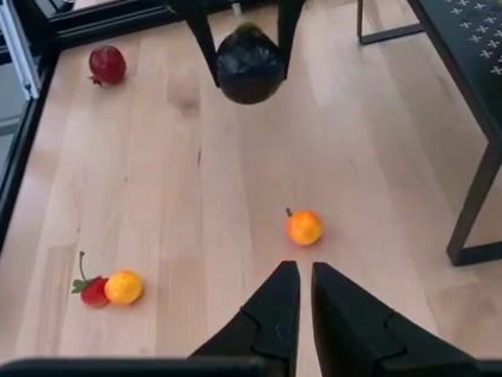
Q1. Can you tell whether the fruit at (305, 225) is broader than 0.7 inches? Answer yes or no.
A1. yes

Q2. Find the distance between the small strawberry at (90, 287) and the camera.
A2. 14.2 inches

